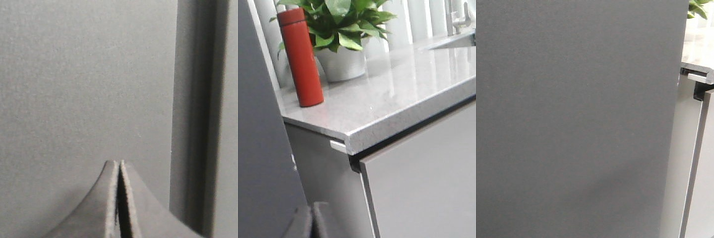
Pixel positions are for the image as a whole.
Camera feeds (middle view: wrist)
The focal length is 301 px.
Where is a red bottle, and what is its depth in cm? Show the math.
Pixel: (299, 55)
Opposite edges: (289, 60), (313, 54)
Apparent span = sqrt((313 - 289)^2 + (60 - 54)^2) = 25 px
Actual span: about 6.9 cm
Distance from the camera = focal length * actual span / apparent span = 301 * 6.9 / 25 = 83.1 cm
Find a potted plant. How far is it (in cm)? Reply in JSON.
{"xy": [338, 34], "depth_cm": 93.2}
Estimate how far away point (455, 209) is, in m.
0.813
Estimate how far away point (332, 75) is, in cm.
111.5
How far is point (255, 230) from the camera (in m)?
0.451
